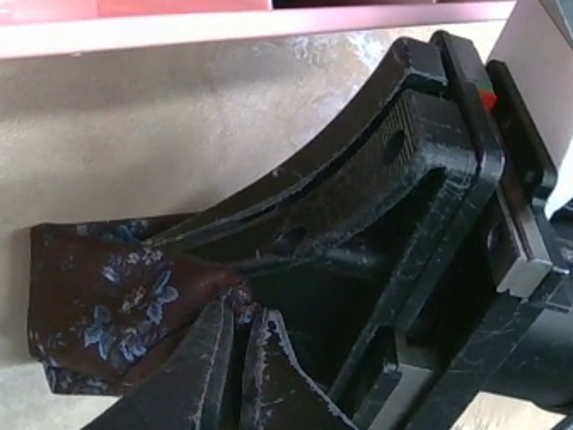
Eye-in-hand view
[request] hey which is further back, the point at <490, 99> or the point at <290, 420>
[reply] The point at <490, 99>
[request] Report the depth value at the point at <86, 144>.
[reply] 0.198 m
[request] is the point at <130, 285> nearer to camera compared to the point at <9, 318>
[reply] Yes
[request] The point at <125, 185> to the point at <86, 144>, how far?
[reply] 0.018 m
[request] So how far away from us is the point at <41, 86> in this picture?
[reply] 0.188 m
